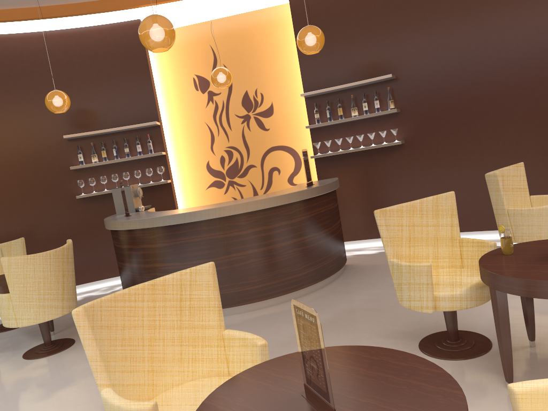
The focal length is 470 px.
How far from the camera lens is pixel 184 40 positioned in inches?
302

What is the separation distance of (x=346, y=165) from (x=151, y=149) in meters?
2.86

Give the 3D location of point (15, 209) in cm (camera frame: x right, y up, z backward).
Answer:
(-367, -6, -674)

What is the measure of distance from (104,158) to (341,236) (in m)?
3.67

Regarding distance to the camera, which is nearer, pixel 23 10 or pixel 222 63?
pixel 23 10

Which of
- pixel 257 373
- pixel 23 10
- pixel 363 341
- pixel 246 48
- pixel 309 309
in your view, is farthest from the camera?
pixel 246 48

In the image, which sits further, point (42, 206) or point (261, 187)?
point (261, 187)

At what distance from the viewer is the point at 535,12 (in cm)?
535

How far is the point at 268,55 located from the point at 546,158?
4.23m

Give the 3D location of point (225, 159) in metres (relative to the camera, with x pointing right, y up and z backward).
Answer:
(-0.81, 0.76, -7.83)

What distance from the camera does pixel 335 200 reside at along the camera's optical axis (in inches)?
221

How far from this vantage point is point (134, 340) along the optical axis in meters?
2.21

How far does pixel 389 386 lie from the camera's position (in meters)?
1.56

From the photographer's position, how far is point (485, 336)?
330 cm

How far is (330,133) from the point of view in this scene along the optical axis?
22.1ft

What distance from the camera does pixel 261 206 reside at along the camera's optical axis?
15.3 ft

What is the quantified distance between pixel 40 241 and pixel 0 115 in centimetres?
185

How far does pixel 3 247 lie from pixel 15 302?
2.13m

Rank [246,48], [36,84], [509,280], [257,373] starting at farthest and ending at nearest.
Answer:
[246,48]
[36,84]
[509,280]
[257,373]

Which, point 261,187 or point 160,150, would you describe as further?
point 261,187

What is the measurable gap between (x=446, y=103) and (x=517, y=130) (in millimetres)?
911

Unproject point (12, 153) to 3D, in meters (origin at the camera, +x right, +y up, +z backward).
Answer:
(-3.69, 0.74, -6.71)

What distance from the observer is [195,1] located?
684 cm
